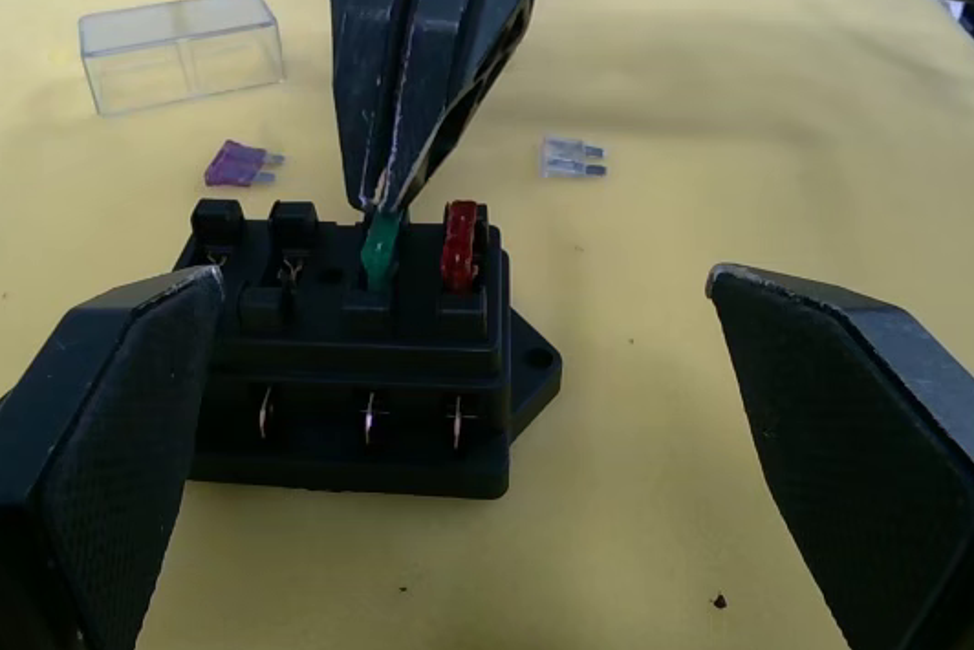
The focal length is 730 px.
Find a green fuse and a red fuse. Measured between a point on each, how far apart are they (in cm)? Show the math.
Green fuse: at (376, 255), depth ≈ 12.3 cm
Red fuse: at (458, 271), depth ≈ 12.0 cm
Difference across the image ≈ 1.4 cm
Depth difference = 12.3 - 12.0 = 0.3 cm
Straight-line distance = √(difference across the image² + depth difference²) = √(1.4² + 0.3²) = 1.4 cm
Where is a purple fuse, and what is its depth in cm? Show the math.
Pixel: (238, 163)
Opposite edges: (211, 162), (281, 162)
Size in pixels = 281 - 211 = 70 px
Real size ≈ 2.0 cm
Depth = focal length × real size / size in pixels = 730 × 2.0 / 70 = 20.9 cm
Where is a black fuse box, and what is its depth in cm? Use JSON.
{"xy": [405, 387], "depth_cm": 11.8}
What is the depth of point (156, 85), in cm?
25.2
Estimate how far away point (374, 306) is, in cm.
11.7
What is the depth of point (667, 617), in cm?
10.5
